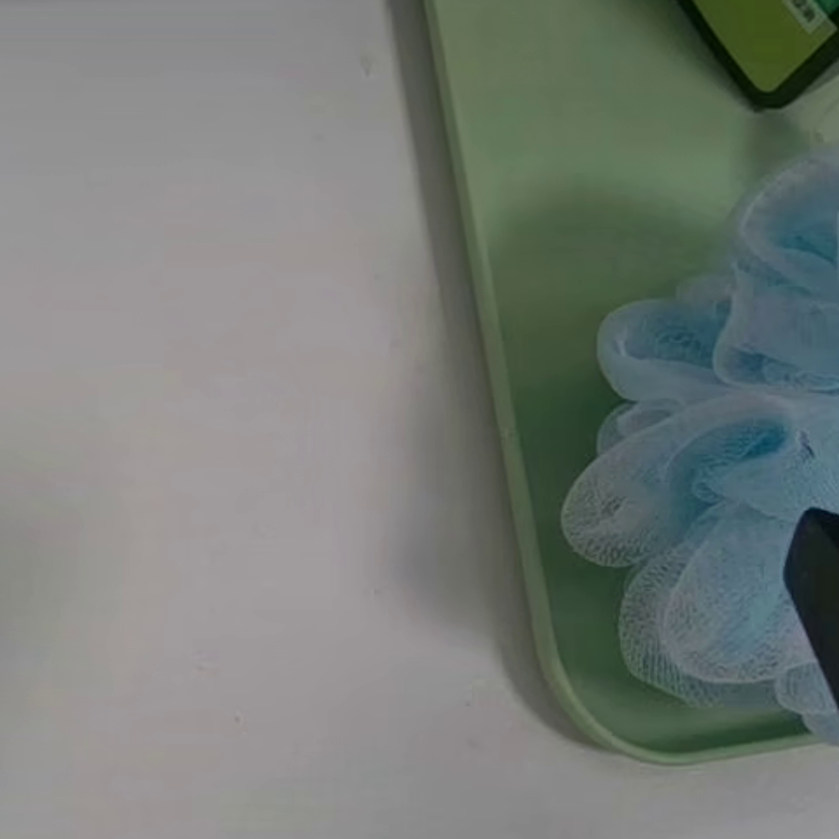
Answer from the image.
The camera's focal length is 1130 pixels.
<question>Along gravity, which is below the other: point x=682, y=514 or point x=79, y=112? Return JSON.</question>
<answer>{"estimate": "point x=79, y=112"}</answer>
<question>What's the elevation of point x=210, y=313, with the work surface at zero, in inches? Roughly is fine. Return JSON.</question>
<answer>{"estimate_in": 0}</answer>
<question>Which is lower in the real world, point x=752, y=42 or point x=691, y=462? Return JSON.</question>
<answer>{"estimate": "point x=752, y=42"}</answer>
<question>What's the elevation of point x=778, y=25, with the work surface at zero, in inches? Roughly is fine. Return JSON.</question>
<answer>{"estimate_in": 1}</answer>
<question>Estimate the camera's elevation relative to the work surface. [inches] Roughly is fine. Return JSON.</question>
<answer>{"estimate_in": 11}</answer>
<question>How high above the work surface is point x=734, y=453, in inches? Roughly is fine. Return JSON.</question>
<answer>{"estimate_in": 3}</answer>
